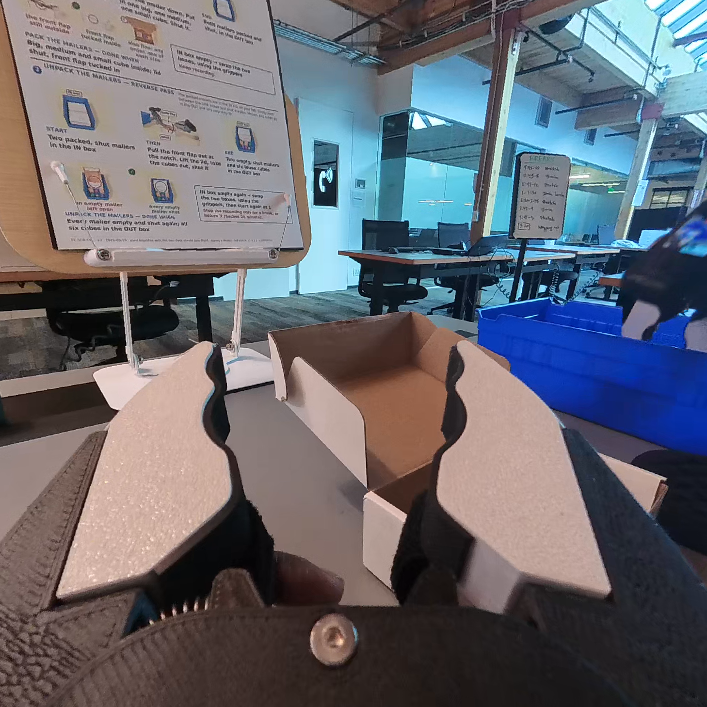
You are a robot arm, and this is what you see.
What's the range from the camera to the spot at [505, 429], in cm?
8.8

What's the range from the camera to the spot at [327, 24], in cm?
474.6

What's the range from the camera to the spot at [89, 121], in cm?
39.3

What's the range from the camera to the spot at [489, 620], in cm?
5.0

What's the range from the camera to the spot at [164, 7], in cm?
44.0

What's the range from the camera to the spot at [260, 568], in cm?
20.5

